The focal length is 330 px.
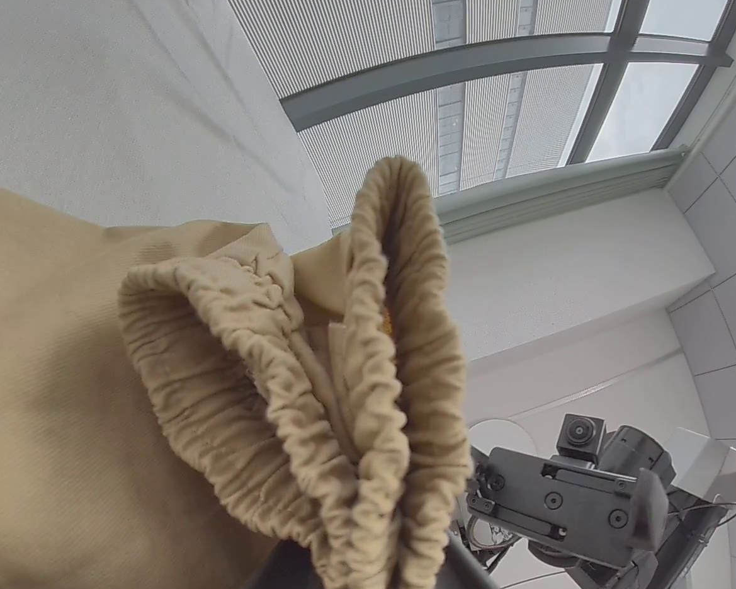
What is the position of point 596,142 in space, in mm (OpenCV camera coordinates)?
(1447, -998, 1745)

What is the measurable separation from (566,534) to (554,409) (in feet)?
8.781

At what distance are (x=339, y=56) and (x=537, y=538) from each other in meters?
1.433

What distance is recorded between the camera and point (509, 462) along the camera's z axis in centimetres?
18.6

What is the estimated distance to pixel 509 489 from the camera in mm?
173

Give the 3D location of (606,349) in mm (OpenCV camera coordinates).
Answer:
(1996, 422, 2338)

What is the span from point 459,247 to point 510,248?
333mm

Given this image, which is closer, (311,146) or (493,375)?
(311,146)

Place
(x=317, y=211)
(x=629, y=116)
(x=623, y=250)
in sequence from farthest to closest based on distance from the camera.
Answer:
1. (x=623, y=250)
2. (x=629, y=116)
3. (x=317, y=211)

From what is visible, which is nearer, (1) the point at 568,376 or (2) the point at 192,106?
(2) the point at 192,106

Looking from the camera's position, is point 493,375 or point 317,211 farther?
point 493,375

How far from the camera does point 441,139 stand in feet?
4.874

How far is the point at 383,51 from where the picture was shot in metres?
1.127

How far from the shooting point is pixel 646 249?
189.4 centimetres

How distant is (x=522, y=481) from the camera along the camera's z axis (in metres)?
0.171

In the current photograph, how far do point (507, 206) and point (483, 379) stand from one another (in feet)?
4.333

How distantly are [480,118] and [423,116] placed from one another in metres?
0.306

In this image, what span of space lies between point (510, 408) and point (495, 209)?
1.526 m

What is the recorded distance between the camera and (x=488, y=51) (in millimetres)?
1130

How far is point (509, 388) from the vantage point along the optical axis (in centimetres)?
238.1

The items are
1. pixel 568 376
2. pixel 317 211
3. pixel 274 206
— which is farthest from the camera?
pixel 568 376

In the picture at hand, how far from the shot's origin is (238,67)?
599mm

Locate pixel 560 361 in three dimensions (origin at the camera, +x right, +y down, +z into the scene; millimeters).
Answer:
(1558, 512, 2372)
